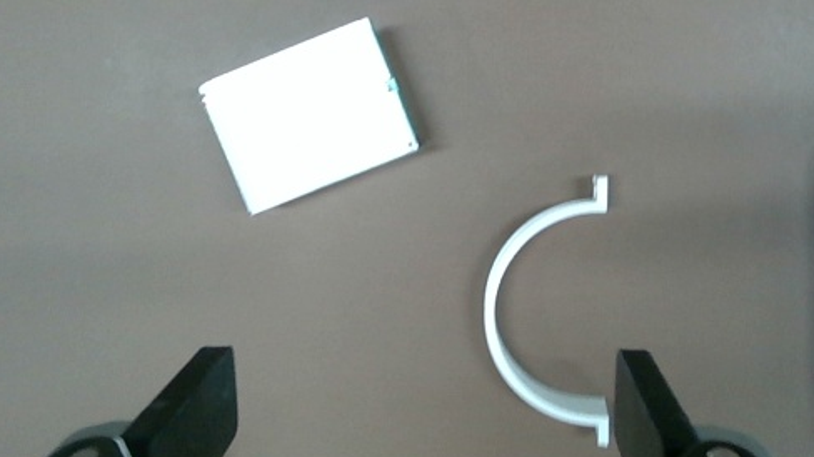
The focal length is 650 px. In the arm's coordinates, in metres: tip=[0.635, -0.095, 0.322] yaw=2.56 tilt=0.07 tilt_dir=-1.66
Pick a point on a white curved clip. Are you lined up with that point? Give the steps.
White curved clip: at (577, 409)
Going straight down, the gripper lands at: (467, 210)
Offset right in the image ≈ 0.080 m
Offset up in the image ≈ -0.147 m
Image right, in the arm's axes = (cos(yaw), sin(yaw)) = (cos(2.56), sin(2.56)) = (-0.836, 0.549)
Image up, in the arm's axes = (-sin(yaw), cos(yaw)) = (-0.549, -0.836)
Move = offset right · image right + offset up · image up = 0.080 · (-0.836, 0.549) + (-0.147) · (-0.549, -0.836) = (0.014, 0.167) m
Goal = tip + move = (0.635, -0.095) + (0.014, 0.167) = (0.649, 0.072) m
Distance to move = √(0.014² + 0.167²) = 0.168 m
Lined up (within 0.02 m)? 0.168 ≥ 0.02, so no
